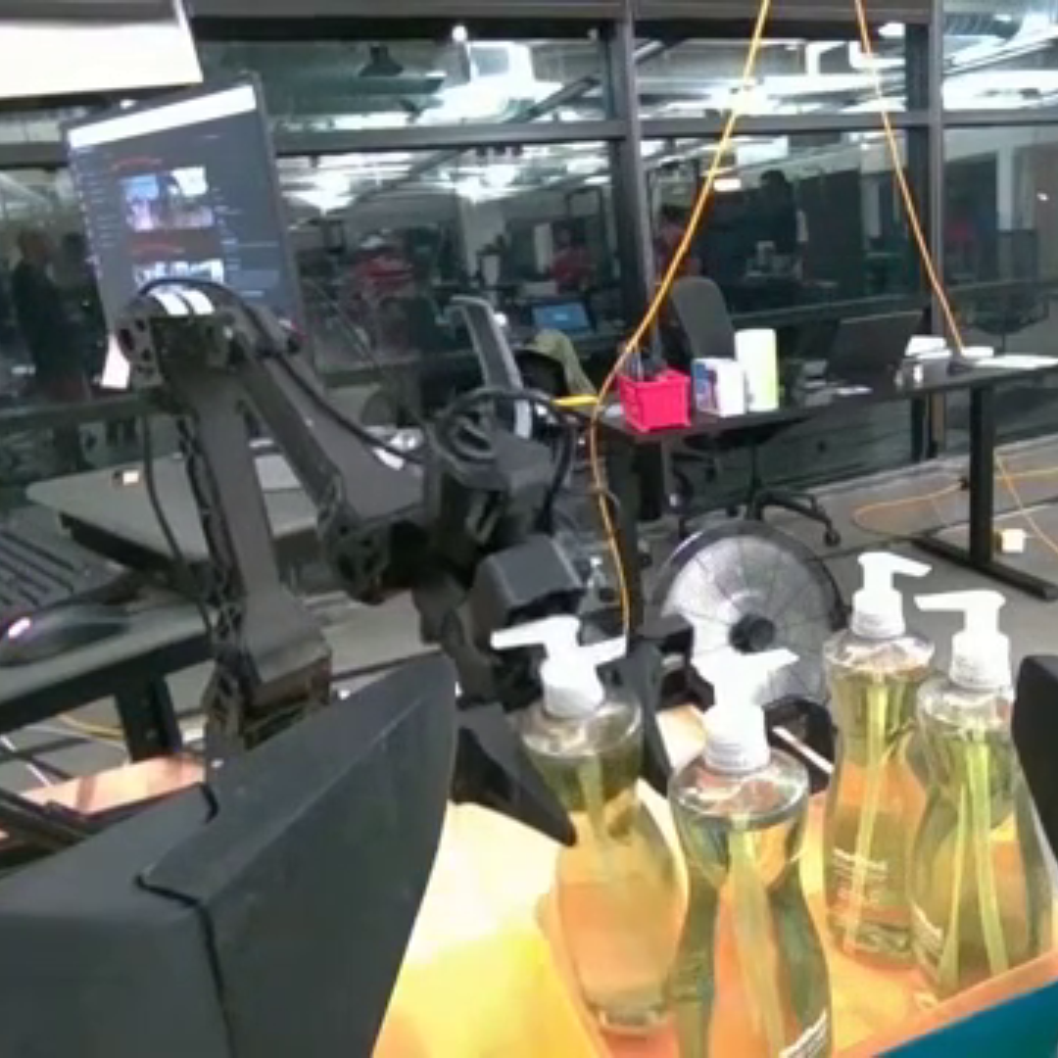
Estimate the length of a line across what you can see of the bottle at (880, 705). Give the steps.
Real size ≈ 24.1 cm
Opposite edges: (880, 553), (880, 962)
Apparent size = 962 − 553 = 409 px
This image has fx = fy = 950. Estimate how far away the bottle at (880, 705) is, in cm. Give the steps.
Depth = focal length × real size ÷ apparent size = 950 × 24.1 ÷ 409 = 56.0 cm
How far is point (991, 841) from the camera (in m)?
0.480
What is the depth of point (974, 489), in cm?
356.6
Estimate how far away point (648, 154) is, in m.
3.994
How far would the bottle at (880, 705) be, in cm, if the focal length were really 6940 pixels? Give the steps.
Depth = focal length × real size ÷ apparent size = 6940 × 24.1 ÷ 409 = 408.9 cm
